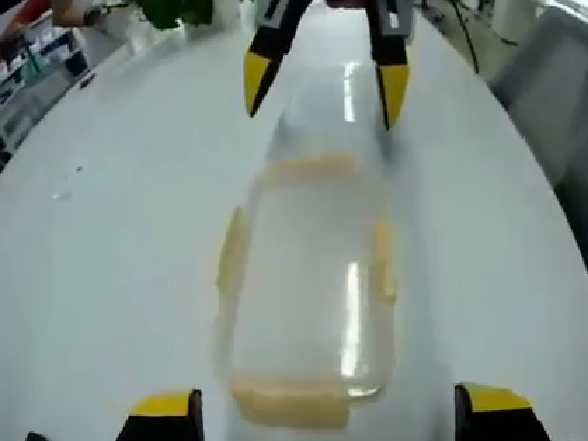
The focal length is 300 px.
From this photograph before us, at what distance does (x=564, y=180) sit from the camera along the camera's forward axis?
22.9cm

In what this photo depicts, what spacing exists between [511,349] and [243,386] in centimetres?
17.4

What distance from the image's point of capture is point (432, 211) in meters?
0.21

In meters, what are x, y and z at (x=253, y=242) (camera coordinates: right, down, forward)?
(-0.031, 0.016, 0.224)

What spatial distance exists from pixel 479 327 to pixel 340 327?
9.2 centimetres

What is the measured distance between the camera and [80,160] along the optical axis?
1.271 ft

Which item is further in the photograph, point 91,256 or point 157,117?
point 157,117

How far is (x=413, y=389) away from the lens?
0.14 meters

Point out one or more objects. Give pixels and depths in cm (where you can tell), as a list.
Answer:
- clear plastic food container [308,291]
- white tabletop [97,266]: 24.3 cm

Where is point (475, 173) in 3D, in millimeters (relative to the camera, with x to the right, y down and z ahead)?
(162, -47, 233)

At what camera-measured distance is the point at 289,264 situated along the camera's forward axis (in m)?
0.21

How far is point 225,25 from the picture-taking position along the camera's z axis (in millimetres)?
653

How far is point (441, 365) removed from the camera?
0.15 metres

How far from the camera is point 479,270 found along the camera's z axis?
17.8 cm

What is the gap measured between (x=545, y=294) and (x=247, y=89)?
0.27 metres

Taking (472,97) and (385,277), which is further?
(472,97)

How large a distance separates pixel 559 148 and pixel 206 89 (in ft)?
1.61
